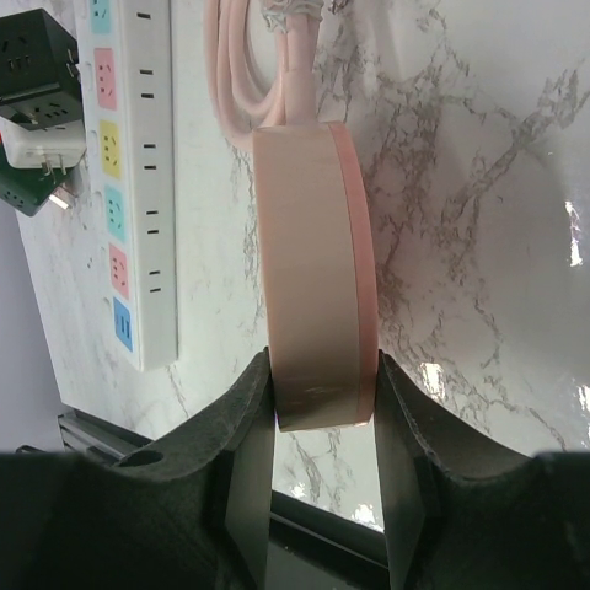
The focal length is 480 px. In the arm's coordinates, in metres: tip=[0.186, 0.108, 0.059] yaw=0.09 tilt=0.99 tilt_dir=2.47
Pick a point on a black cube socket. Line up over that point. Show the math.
Black cube socket: pixel (22, 55)
Spot straight below the gripper: (428, 327)
Gap right in the picture ≈ -0.313 m
Gap up in the picture ≈ 0.139 m
Picture right, in the arm's axes = (cos(yaw), sin(yaw)) = (cos(0.09), sin(0.09)) = (0.996, 0.090)
Picture up, in the arm's axes = (-sin(yaw), cos(yaw)) = (-0.090, 0.996)
Move = gap right × picture right + gap up × picture up = -0.313 × (0.996, 0.090) + 0.139 × (-0.090, 0.996) = (-0.324, 0.110) m
Goal = tip + move = (0.186, 0.108) + (-0.324, 0.110) = (-0.138, 0.218) m
Length of the move = √((-0.324)² + 0.110²) = 0.342 m
Already lined up (within 0.02 m)? 0.342 ≥ 0.02, so no
